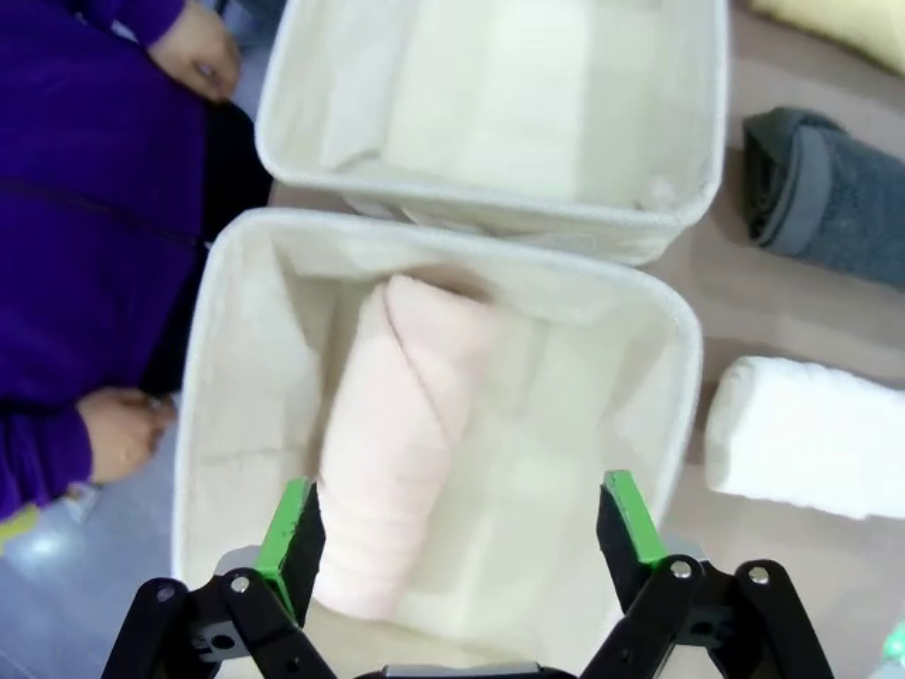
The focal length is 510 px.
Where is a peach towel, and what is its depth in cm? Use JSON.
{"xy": [403, 440], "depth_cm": 26.8}
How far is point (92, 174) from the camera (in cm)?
33.2
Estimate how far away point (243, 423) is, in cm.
26.8
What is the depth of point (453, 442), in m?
0.288
